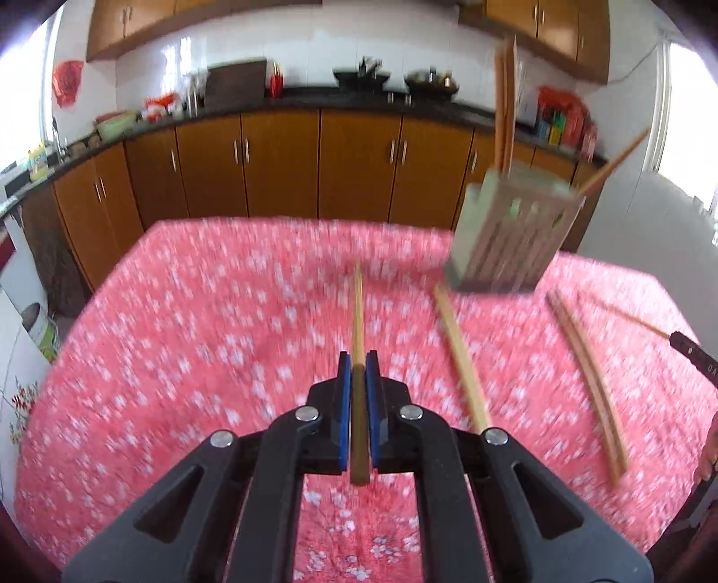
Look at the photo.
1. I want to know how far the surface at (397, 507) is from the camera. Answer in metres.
It's about 0.132 m away.
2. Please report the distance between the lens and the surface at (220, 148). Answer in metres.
It's 1.073 m away.
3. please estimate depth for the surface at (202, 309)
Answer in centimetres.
Close to 24.0 cm.
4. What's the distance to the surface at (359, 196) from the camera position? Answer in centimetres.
Roughly 132.0 cm.
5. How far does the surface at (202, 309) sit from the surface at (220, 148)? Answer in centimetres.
I get 120.6 cm.
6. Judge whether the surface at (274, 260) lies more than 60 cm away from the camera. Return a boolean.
false
